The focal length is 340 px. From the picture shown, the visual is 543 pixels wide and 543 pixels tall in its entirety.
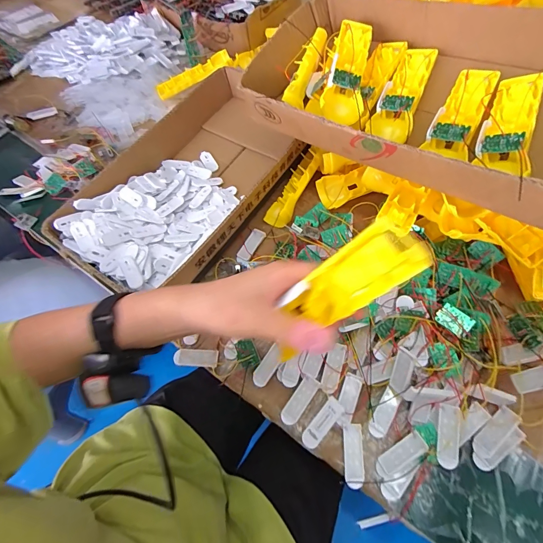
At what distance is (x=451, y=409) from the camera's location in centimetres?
37.9

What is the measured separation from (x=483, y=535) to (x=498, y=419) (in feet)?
0.349

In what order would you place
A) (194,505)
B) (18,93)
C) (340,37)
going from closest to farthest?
(340,37), (194,505), (18,93)

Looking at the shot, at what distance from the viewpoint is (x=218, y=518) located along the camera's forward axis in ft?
1.620

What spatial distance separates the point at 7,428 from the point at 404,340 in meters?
0.392

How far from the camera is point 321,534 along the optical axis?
0.550m

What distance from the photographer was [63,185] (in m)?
0.589

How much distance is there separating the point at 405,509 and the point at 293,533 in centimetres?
19.6

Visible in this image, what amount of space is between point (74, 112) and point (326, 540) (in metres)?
0.906

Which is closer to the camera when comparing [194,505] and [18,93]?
[194,505]

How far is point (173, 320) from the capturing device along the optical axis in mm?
282

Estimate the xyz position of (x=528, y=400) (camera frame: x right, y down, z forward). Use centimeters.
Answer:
(29.0, 14.3, 39.9)

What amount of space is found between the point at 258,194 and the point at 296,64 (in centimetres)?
19.3

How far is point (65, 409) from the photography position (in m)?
1.053

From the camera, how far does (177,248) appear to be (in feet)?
1.604

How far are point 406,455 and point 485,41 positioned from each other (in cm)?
48.7

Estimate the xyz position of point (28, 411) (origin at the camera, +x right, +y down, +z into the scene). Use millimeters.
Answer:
(-224, 126, 332)

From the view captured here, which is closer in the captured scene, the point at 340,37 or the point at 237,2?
the point at 340,37

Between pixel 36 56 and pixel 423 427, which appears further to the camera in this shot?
pixel 36 56

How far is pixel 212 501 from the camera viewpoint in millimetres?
509

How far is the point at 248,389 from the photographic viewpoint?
1.411ft

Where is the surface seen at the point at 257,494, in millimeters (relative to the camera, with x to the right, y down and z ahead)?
(-21, 323, 537)

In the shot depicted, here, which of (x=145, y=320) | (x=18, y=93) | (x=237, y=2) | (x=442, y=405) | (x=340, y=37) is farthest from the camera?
(x=18, y=93)
